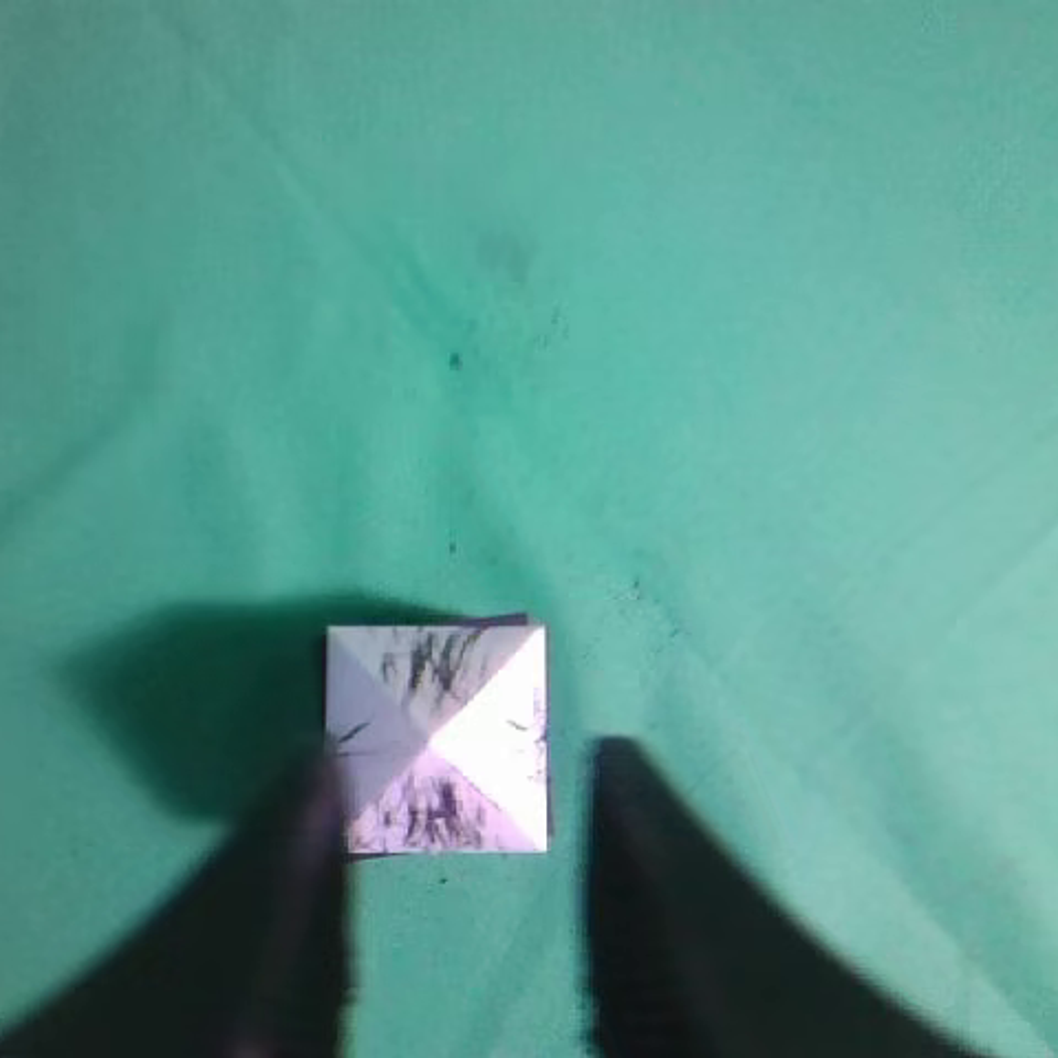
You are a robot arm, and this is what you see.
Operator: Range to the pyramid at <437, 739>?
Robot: 292 millimetres.
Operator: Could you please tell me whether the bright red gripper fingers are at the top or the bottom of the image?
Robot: The gripper fingers are at the bottom, but they are dark rather than bright red.
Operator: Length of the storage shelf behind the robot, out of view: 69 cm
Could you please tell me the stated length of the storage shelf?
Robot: 69 cm
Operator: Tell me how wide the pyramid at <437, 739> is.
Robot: 58 millimetres.
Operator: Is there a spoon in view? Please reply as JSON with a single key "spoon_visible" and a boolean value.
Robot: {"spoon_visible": false}
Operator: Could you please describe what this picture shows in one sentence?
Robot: A small white pyramid-shaped object with dark scribbled marks sits on a green cloth, near the two dark fingers of a gripper.
